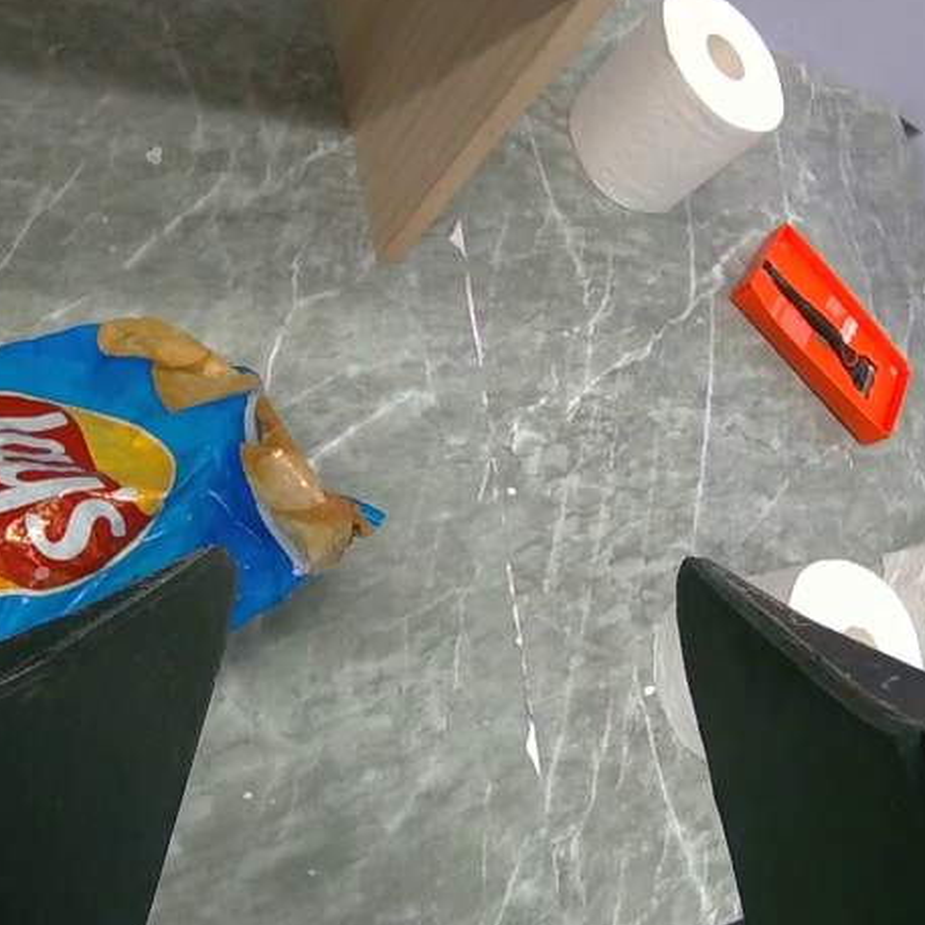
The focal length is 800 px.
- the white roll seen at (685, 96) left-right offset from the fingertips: 12.7 cm to the right
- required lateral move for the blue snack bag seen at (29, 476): left
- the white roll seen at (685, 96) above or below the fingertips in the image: above
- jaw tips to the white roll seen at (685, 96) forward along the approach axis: 41.9 cm
